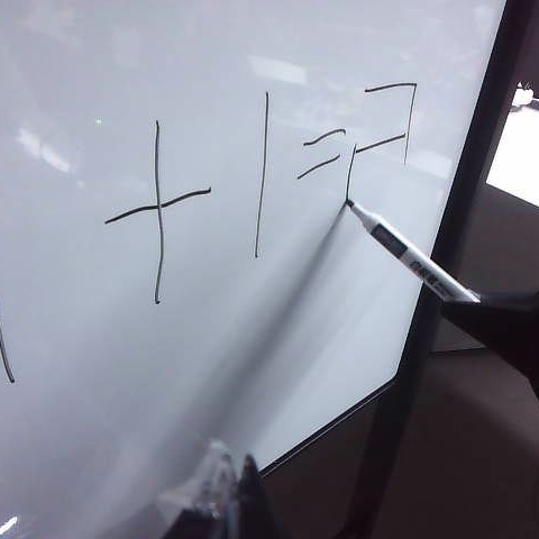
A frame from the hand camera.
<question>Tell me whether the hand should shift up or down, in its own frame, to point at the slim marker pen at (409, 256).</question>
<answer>down</answer>
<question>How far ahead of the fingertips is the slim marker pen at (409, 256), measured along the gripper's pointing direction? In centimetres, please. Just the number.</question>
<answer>27</answer>
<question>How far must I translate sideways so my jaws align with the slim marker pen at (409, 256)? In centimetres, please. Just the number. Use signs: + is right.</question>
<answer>10</answer>
